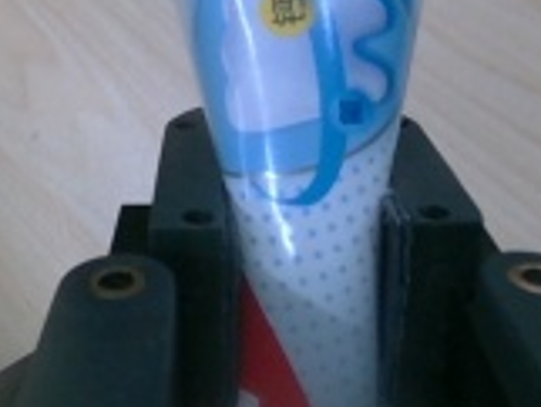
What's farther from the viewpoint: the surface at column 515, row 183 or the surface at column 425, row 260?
The surface at column 515, row 183

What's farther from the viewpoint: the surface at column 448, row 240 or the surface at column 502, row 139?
The surface at column 502, row 139

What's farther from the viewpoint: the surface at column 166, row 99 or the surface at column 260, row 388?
The surface at column 166, row 99

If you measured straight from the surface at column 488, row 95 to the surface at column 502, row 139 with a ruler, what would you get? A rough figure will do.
2 cm

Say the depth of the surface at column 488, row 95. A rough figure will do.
26 cm

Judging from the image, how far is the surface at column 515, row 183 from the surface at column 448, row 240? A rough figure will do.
18 cm

